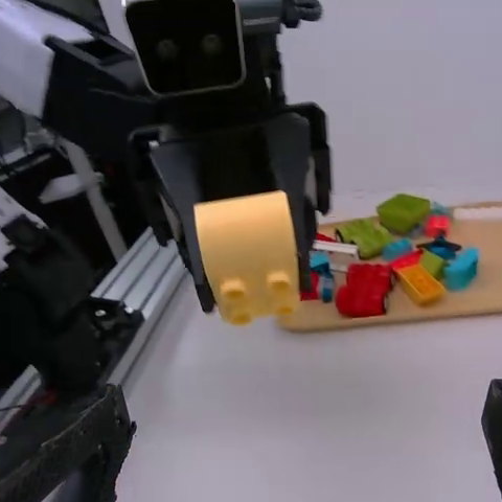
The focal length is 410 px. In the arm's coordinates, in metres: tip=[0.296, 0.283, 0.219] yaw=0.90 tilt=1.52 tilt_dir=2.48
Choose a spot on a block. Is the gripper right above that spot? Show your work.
Block: pixel (246, 249)
Where the gripper would land: below the picture
Error right in the picture ≈ -0.017 m
Error up in the picture ≈ 0.053 m
Picture right, in the arm's axes = (cos(yaw), sin(yaw)) = (cos(0.90), sin(0.90)) = (0.622, 0.783)
Picture up, in the arm's axes = (-sin(yaw), cos(yaw)) = (-0.783, 0.622)
Move = error right × picture right + error up × picture up = -0.017 × (0.622, 0.783) + 0.053 × (-0.783, 0.622) = (-0.052, 0.020) m
Target = tip + move = (0.296, 0.283) + (-0.052, 0.020) = (0.244, 0.303) m
Distance to move = √((-0.052)² + 0.020²) = 0.056 m
Lined up (within 0.02 m)? 0.056 ≥ 0.02, so no
